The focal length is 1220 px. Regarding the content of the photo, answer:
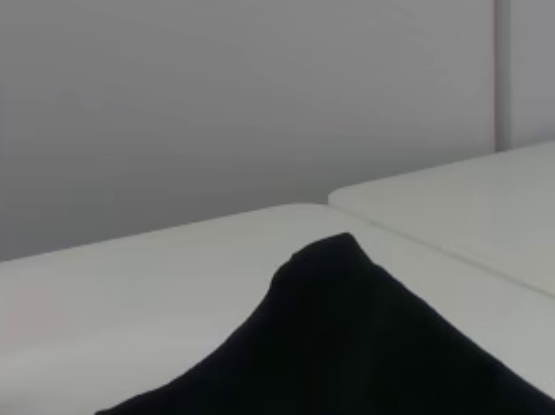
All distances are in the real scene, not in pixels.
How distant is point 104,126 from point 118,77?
0.119 ft

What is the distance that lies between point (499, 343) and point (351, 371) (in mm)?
89

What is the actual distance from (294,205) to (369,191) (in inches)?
2.37

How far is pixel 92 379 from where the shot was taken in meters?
0.602

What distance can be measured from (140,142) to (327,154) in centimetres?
14.6

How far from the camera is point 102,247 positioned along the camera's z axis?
0.809 m

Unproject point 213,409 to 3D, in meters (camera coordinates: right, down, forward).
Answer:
(-0.028, 0.089, 0.540)

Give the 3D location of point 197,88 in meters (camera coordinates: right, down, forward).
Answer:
(-0.058, -0.087, 0.891)

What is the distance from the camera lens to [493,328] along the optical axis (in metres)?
0.622

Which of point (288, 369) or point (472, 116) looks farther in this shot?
point (472, 116)

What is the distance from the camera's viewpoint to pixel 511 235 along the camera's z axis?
0.769 m

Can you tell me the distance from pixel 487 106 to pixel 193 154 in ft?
0.806

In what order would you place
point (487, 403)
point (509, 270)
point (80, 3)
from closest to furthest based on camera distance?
1. point (487, 403)
2. point (509, 270)
3. point (80, 3)

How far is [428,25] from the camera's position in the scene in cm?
94.0

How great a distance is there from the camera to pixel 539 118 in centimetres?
99.9

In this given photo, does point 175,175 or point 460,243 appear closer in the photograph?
point 460,243

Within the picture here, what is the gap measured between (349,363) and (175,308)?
0.155 m

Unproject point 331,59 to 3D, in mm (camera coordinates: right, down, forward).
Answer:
(40, -111, 919)

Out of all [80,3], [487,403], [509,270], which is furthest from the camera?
[80,3]

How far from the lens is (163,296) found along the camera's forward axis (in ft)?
2.327

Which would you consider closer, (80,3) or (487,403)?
(487,403)

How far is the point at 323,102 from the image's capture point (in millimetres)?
927

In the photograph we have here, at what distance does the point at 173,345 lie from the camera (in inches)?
25.01
